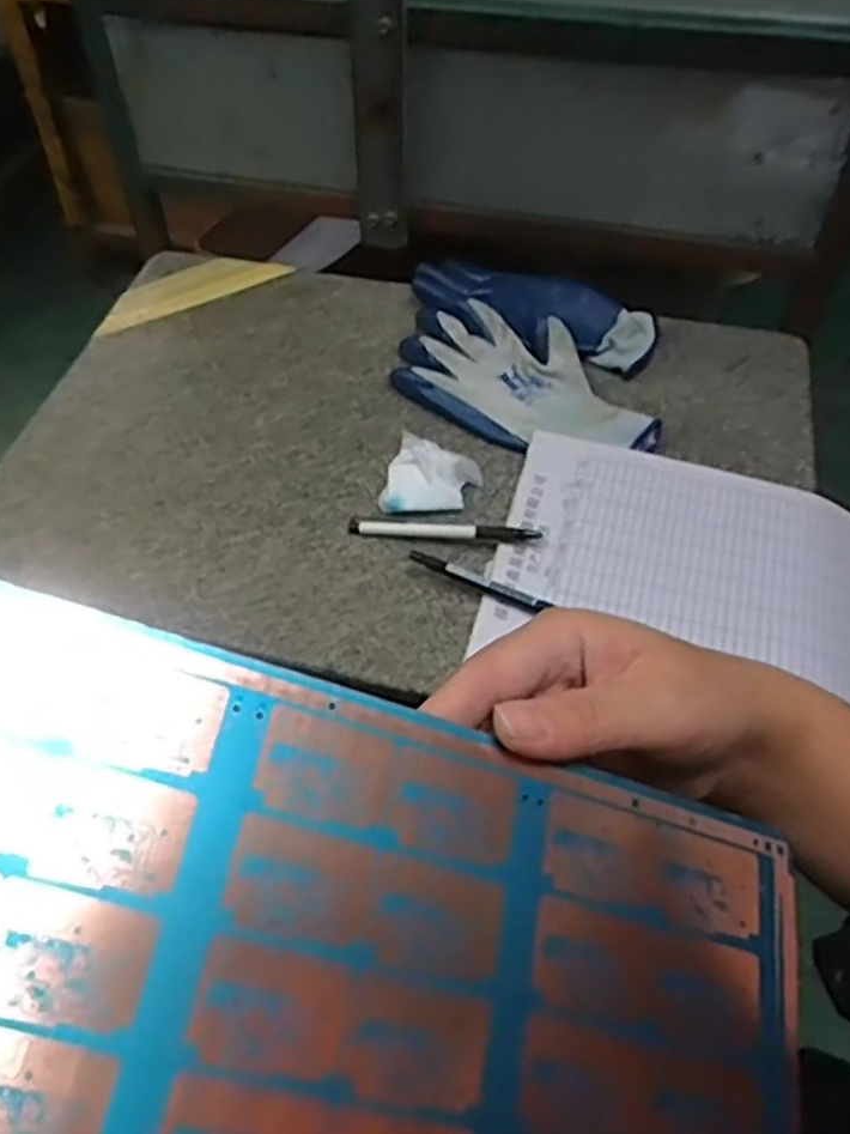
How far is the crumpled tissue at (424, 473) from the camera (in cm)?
64.4
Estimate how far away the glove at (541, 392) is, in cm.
70.7
